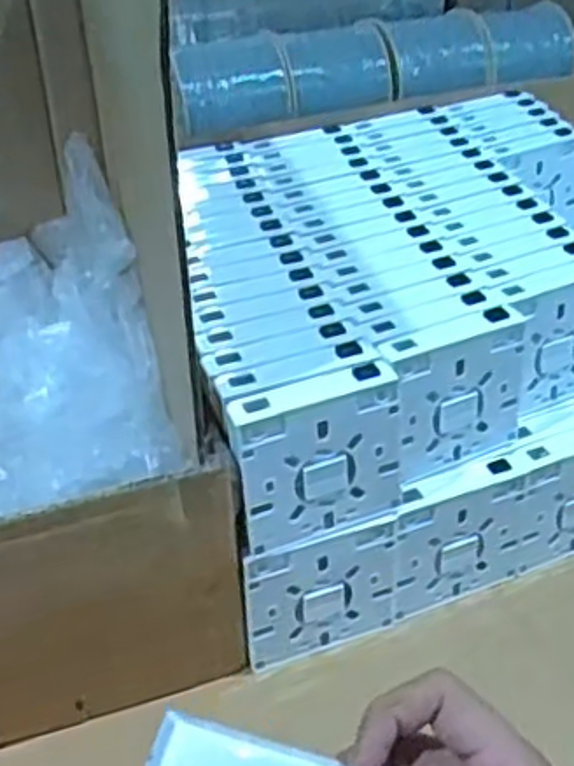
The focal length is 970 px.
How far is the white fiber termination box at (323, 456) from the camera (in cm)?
49.7
